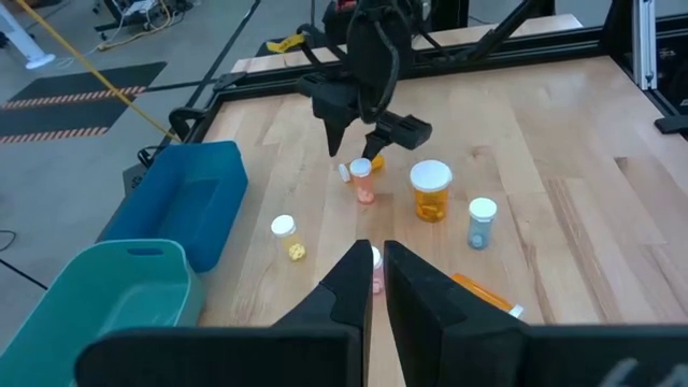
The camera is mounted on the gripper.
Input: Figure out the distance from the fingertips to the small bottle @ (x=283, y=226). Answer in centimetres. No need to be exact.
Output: Roughly 29 cm.
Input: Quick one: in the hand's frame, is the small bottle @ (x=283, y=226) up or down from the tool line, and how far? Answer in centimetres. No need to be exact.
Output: Down: 11 cm.
